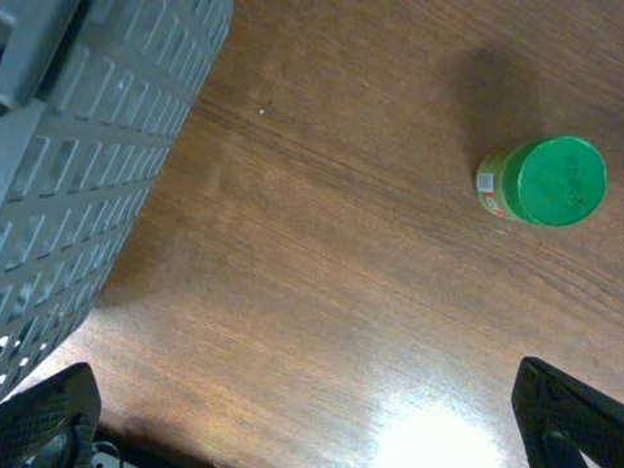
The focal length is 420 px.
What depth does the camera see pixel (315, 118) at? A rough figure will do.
0.38 m.
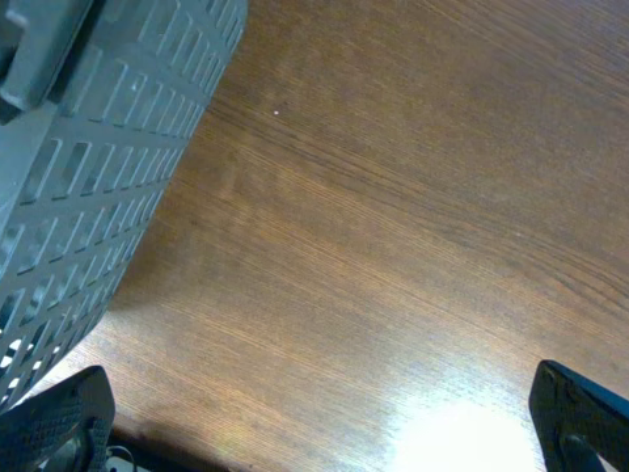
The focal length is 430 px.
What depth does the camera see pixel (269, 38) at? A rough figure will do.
0.38 m.
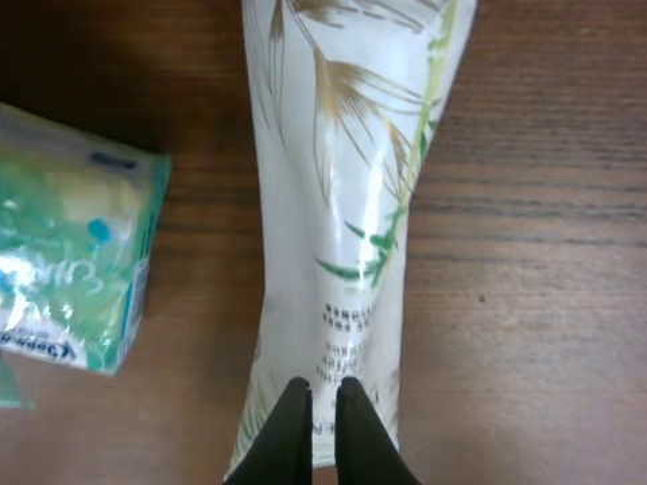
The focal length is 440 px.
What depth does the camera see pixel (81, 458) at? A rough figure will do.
0.22 m.
